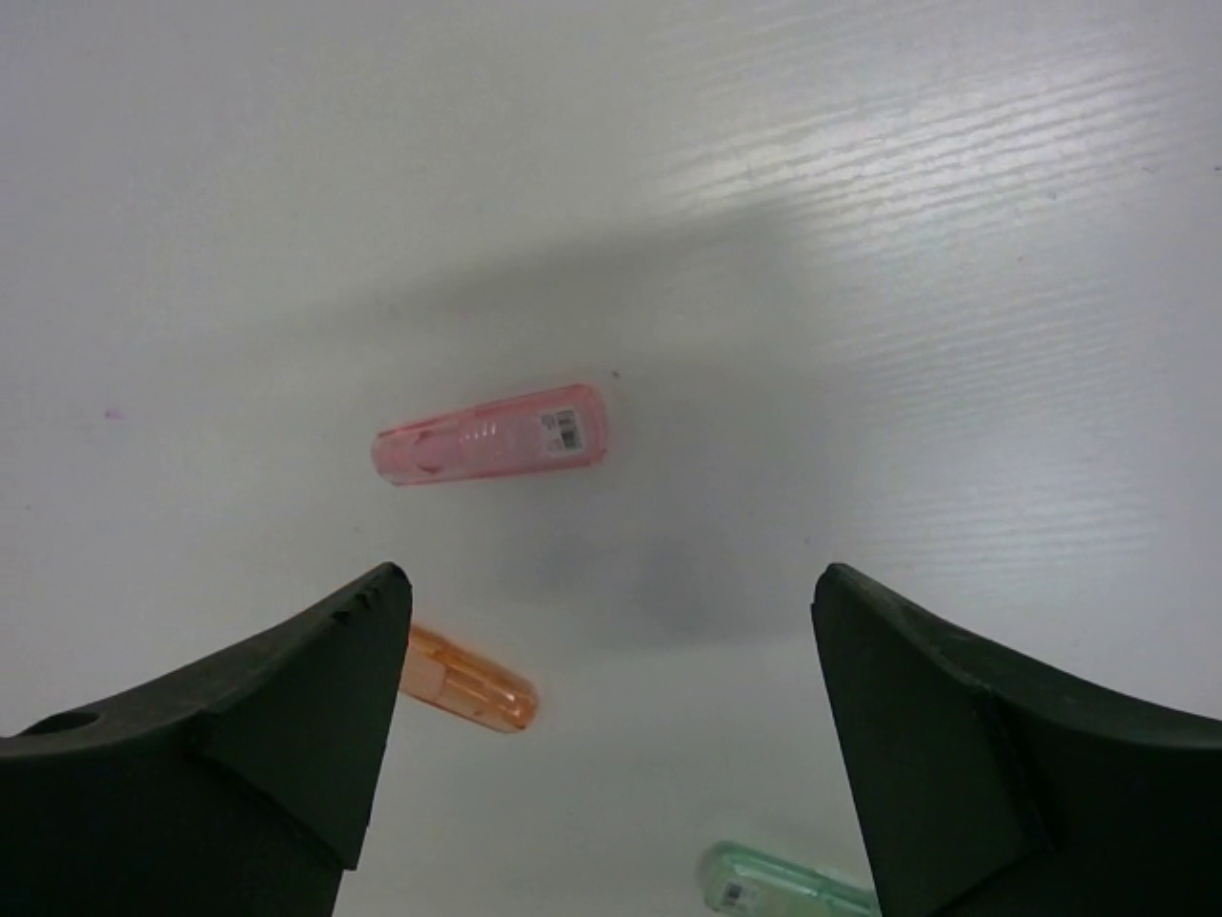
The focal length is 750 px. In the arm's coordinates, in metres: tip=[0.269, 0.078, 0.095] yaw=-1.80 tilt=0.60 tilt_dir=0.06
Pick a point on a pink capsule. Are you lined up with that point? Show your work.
Pink capsule: pixel (545, 430)
Going straight down, the gripper lands at: (674, 451)
Gap right in the image ~ -0.040 m
Gap up in the image ~ 0.008 m
Image right, in the arm's axes = (cos(yaw), sin(yaw)) = (cos(-1.80), sin(-1.80)) = (-0.227, -0.974)
Image up, in the arm's axes = (-sin(yaw), cos(yaw)) = (0.974, -0.227)
Move = gap right * image right + gap up * image up = -0.040 * (-0.227, -0.974) + 0.008 * (0.974, -0.227) = (0.017, 0.037) m
Goal = tip + move = (0.269, 0.078) + (0.017, 0.037) = (0.286, 0.115) m
Distance to move = sqrt(0.017**2 + 0.037**2) = 0.041 m
Lined up (within 0.02 m)? 0.041 >= 0.02, so no
